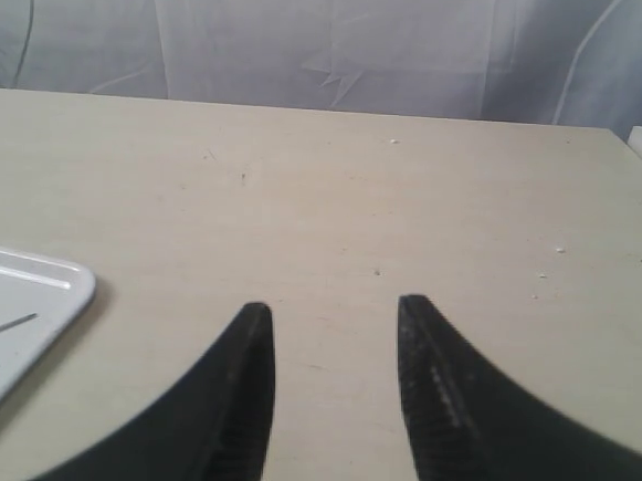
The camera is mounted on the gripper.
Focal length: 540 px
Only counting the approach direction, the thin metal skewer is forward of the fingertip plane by 202 mm.
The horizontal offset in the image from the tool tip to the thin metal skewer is 206 mm left.
